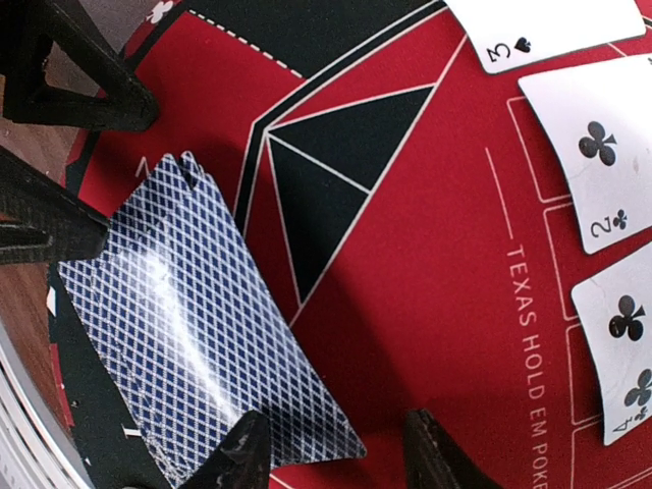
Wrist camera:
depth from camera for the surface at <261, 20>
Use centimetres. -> 11.6 cm
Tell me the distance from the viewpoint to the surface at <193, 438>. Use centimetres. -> 8.8 cm
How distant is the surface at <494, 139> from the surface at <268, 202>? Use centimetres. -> 7.4 cm
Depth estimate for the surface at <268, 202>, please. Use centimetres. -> 10.9 cm
